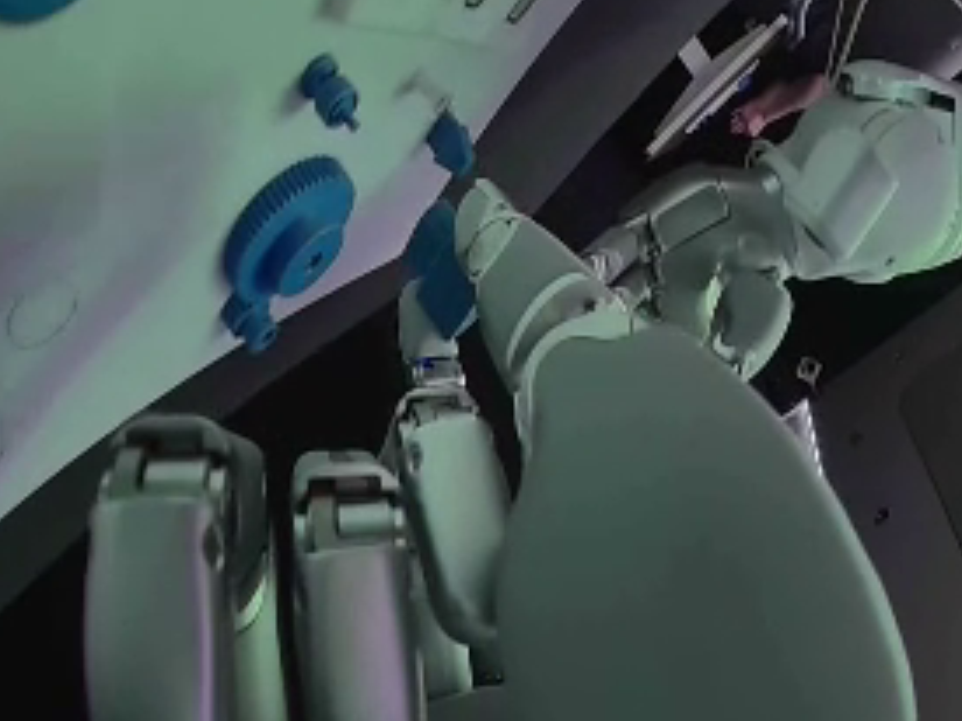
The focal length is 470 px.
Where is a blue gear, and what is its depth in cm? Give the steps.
Pixel: (292, 232)
Endpoints: (235, 291), (349, 177)
Span in pixels = √((349 - 235)² + (291 - 177)²) = 161 px
True span ≈ 5.8 cm
Depth = focal length × true span / span in pixels = 470 × 5.8 / 161 = 16.9 cm
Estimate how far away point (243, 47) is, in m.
0.095
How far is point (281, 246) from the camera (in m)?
0.162
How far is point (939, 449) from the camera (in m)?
1.701
